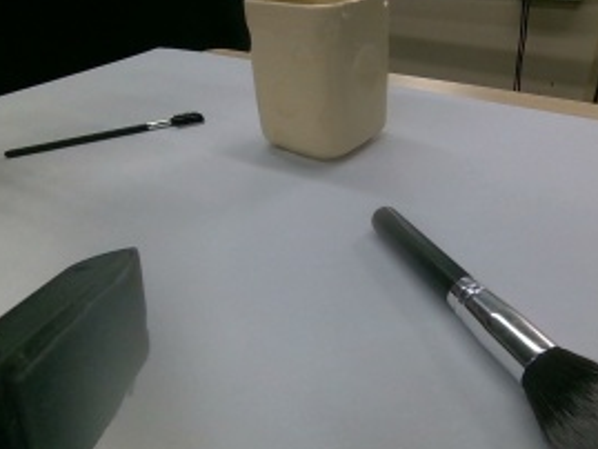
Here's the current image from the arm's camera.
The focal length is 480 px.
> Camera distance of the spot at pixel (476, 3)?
1.392 metres
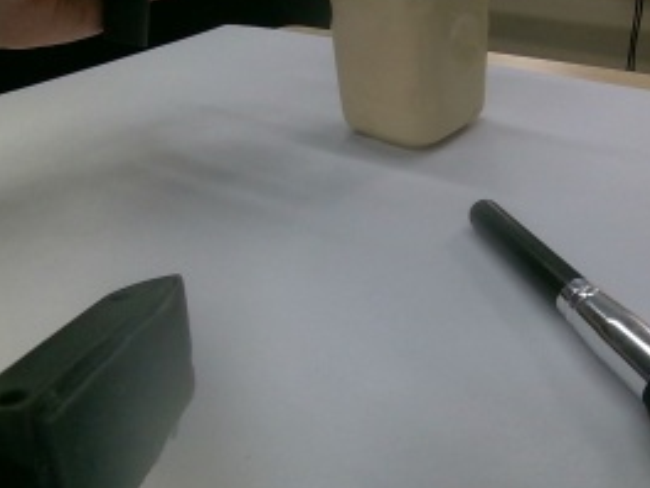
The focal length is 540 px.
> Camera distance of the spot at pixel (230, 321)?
0.238 metres
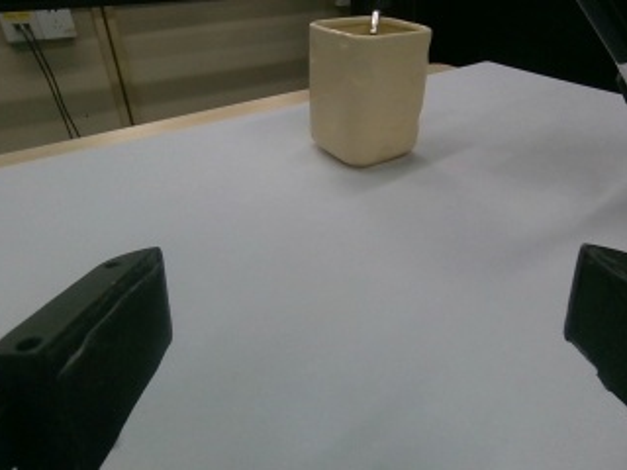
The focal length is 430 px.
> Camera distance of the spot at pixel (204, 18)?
1.473 metres
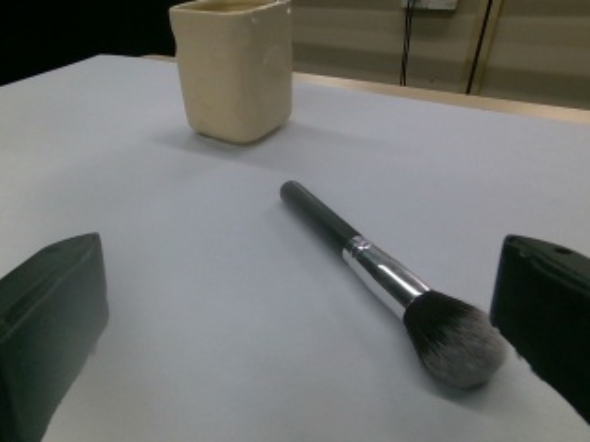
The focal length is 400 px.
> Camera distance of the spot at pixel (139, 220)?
0.266 metres
